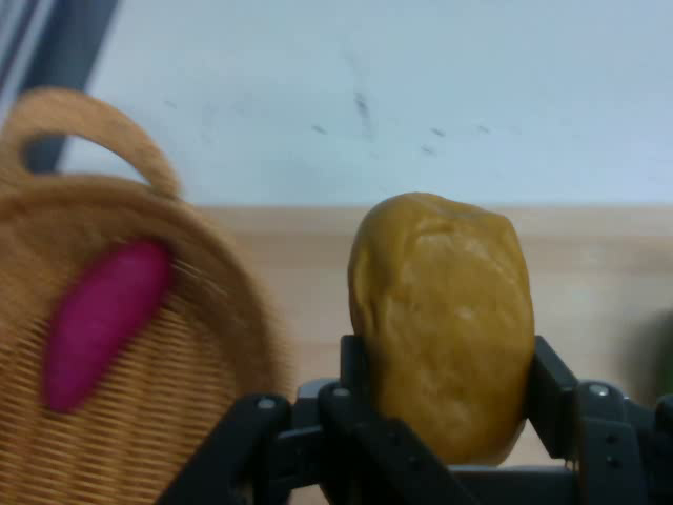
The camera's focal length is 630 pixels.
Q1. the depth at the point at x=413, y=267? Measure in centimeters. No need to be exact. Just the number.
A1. 16

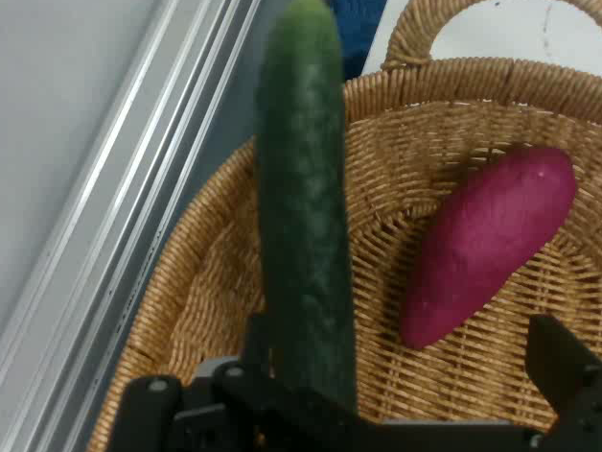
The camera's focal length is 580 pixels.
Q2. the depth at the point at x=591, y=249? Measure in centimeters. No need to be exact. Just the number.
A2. 28

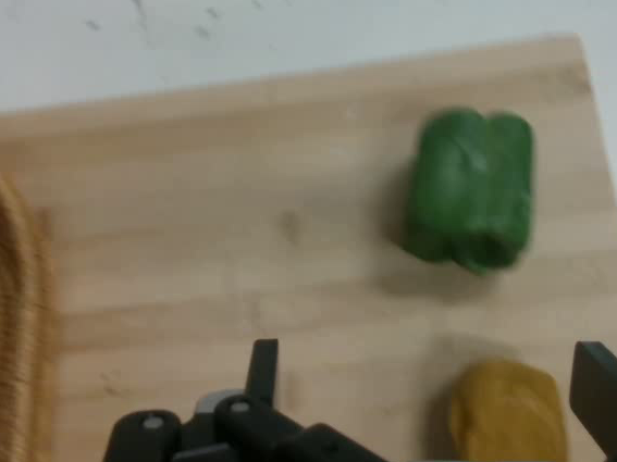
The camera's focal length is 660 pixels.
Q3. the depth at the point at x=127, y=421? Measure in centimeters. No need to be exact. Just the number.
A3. 12

